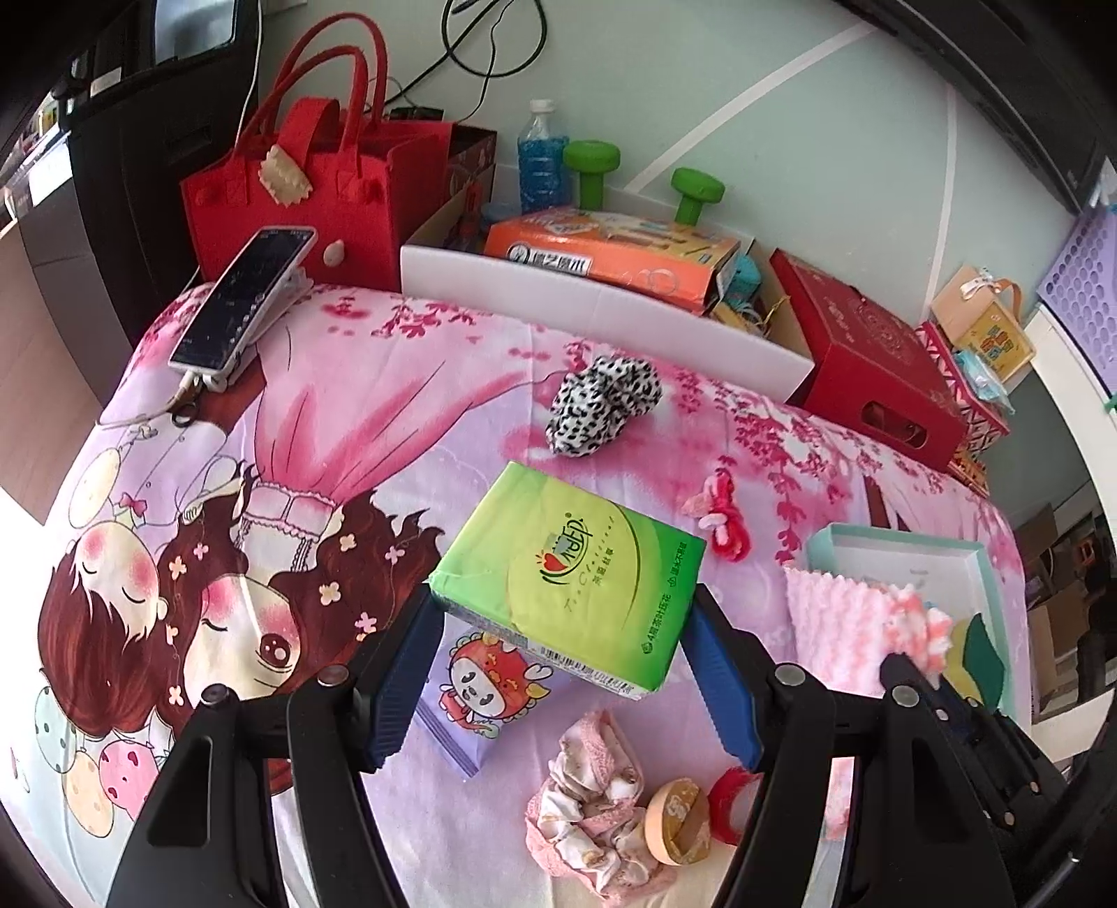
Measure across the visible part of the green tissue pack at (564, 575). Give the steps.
Real span ≈ 6.3 cm
Edges: (460, 530), (683, 627)
Apparent span = √((683 − 460)² + (627 − 530)²) = 243 px
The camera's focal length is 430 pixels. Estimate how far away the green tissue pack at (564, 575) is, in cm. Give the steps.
Distance = focal length × real span / apparent span = 430 × 6.3 / 243 = 11.1 cm
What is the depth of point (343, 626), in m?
0.199
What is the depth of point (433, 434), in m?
0.275
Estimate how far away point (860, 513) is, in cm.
32.2
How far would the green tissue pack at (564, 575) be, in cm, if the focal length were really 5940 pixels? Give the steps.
Distance = focal length × real span / apparent span = 5940 × 6.3 / 243 = 154.0 cm
